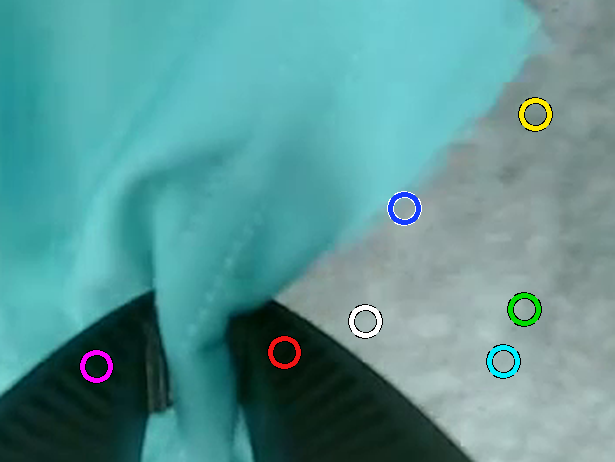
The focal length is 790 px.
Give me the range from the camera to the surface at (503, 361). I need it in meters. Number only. 0.148
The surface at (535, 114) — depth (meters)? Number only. 0.111
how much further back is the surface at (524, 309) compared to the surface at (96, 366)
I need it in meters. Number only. 0.031
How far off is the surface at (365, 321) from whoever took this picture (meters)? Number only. 0.138
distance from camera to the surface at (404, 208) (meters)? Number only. 0.117
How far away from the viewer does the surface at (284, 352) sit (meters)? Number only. 0.114
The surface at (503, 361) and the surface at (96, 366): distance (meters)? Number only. 0.074
